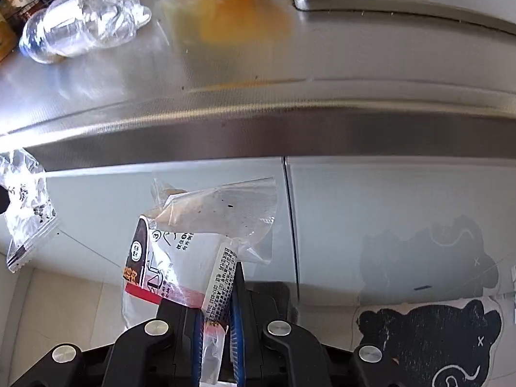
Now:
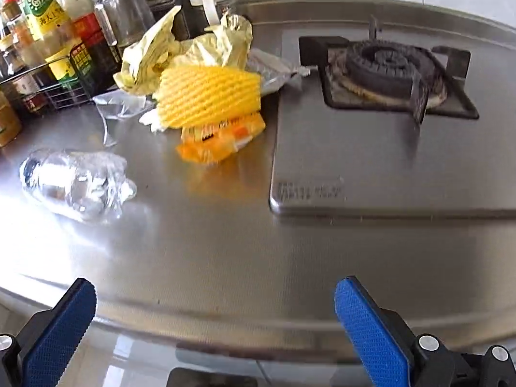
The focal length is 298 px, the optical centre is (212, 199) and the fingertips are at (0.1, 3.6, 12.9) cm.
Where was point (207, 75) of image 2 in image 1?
out of view
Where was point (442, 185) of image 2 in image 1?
[460, 0]
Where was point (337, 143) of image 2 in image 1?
out of view
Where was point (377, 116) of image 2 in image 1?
out of view
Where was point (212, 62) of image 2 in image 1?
out of view
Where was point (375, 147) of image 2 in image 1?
out of view
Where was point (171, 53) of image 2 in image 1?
out of view
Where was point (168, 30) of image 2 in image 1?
out of view
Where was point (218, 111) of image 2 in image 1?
out of view
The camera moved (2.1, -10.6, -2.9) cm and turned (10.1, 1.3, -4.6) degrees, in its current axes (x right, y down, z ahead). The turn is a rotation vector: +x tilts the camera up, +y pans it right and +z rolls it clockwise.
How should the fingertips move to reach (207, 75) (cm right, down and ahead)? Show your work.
Match in image 1: out of view, so can't triangulate
Depth by eye ≈ 23.5 cm
Right of the camera ≈ -0.5 cm
Down from the camera ≈ -10.4 cm
Offset = (right, down, depth) − fingertips = (-0.5, -10.4, 23.5) − (0.1, 3.6, 12.9) = (-0.6, -14.0, 10.6) cm
Would the fingertips close on that exact spot? no
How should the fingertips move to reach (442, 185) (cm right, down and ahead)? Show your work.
Match in image 1: (460, 0)
Lens distortion: too large to triangulate
Depth by eye ≈ 18.9 cm
Right of the camera ≈ 18.7 cm
Down from the camera ≈ -1.1 cm
Offset = (right, down, depth) − fingertips = (18.7, -1.1, 18.9) − (0.1, 3.6, 12.9) = (18.6, -4.7, 6.0) cm
Would the fingertips close on that exact spot? no
